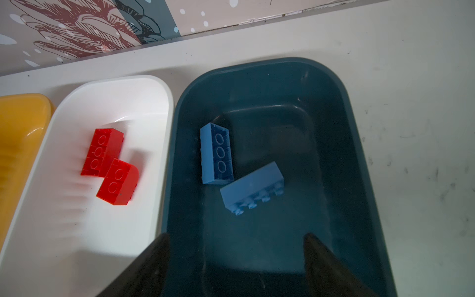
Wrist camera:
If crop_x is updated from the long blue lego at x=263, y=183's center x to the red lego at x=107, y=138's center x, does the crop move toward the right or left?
left
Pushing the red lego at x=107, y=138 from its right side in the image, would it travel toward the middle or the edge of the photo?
the edge
